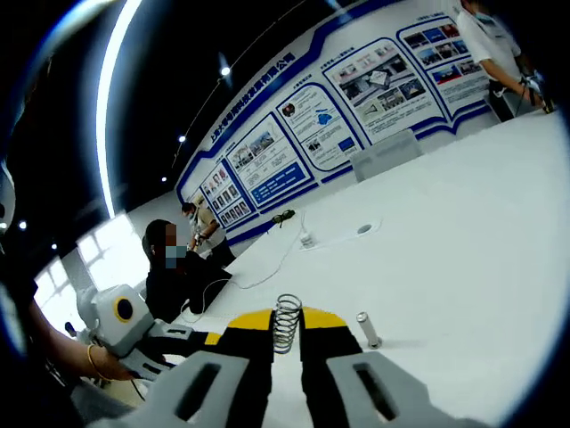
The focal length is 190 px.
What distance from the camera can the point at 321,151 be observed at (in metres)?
2.15

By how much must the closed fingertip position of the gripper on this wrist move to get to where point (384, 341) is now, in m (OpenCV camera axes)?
(0.105, 0.075, 0.034)

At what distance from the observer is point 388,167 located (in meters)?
0.89

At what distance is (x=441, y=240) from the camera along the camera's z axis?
0.23 meters

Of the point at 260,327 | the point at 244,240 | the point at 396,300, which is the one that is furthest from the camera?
the point at 244,240

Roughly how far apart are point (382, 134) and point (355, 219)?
5.562 feet

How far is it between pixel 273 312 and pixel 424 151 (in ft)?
7.26

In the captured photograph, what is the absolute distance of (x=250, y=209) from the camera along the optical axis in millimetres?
3249

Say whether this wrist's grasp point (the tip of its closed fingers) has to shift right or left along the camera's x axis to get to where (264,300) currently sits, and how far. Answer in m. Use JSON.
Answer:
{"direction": "left", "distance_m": 0.061}

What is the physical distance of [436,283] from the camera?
17.8 centimetres

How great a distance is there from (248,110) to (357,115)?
1526mm

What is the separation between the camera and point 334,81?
1.62m

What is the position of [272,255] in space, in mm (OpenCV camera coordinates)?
(-60, 128, 676)

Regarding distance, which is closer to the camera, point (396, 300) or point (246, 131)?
point (396, 300)

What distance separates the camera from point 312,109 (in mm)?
1923

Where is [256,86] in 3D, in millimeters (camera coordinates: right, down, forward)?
(-445, -1828, 2066)

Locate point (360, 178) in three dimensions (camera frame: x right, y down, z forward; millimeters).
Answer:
(424, -246, 1033)

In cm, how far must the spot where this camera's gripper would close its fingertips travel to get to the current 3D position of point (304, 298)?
22.7

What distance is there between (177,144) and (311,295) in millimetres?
4099

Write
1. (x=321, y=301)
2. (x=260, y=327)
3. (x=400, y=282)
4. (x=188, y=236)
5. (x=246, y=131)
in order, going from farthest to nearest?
1. (x=188, y=236)
2. (x=246, y=131)
3. (x=321, y=301)
4. (x=400, y=282)
5. (x=260, y=327)

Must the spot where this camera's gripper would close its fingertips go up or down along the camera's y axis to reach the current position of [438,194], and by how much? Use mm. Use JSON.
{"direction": "up", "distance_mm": 125}

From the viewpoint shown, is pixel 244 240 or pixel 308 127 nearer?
pixel 308 127

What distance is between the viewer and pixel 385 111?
1545 millimetres

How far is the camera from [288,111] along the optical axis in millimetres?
2075

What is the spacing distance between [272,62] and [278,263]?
8.160 ft

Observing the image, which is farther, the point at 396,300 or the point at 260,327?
the point at 396,300

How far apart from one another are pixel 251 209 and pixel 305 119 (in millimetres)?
1810
